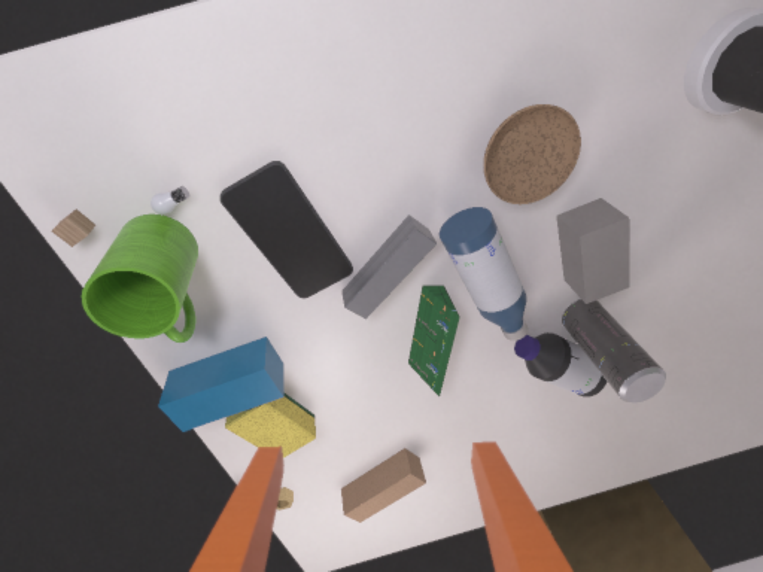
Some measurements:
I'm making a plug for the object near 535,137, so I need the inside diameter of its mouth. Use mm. 92mm
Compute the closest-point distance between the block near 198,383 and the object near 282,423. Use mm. 13mm
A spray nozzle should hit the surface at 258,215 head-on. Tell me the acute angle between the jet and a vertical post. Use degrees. 0°
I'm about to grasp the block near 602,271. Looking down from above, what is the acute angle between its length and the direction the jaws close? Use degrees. 71°
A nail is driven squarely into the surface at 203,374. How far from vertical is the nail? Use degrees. 90°
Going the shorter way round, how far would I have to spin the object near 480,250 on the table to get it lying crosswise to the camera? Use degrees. 62°
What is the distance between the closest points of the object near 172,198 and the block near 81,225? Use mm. 59mm
